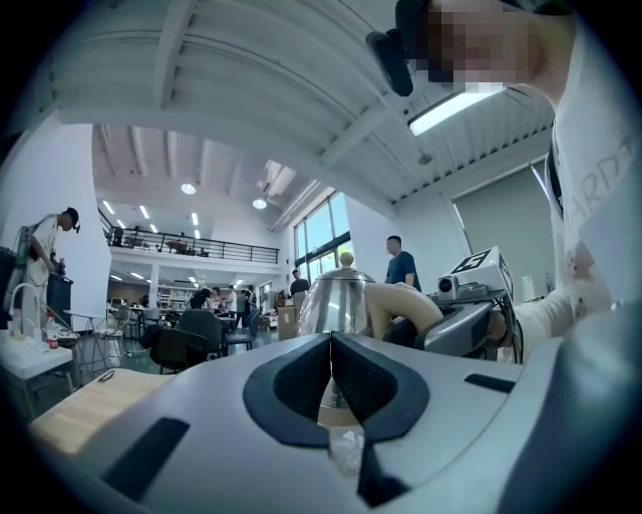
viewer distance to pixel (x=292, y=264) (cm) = 610
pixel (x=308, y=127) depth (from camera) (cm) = 140
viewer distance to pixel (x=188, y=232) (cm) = 498
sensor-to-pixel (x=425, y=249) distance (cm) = 263
